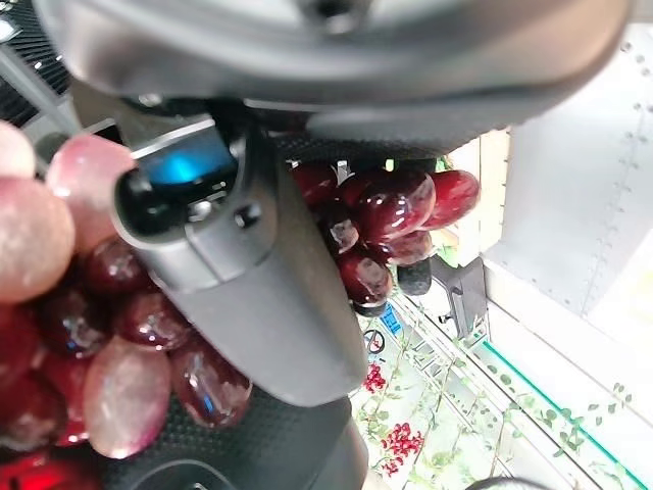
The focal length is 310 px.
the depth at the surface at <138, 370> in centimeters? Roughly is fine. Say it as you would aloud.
eight centimetres
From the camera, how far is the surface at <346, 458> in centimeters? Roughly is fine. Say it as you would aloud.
twelve centimetres
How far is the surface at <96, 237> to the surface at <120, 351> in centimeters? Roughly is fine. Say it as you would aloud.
three centimetres
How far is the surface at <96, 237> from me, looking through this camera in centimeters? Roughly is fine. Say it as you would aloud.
eight centimetres
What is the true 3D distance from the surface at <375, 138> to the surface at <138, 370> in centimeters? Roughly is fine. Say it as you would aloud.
eight centimetres
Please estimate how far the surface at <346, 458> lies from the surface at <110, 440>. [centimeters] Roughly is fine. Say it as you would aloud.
eight centimetres
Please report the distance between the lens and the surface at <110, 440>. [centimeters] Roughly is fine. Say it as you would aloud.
eight centimetres
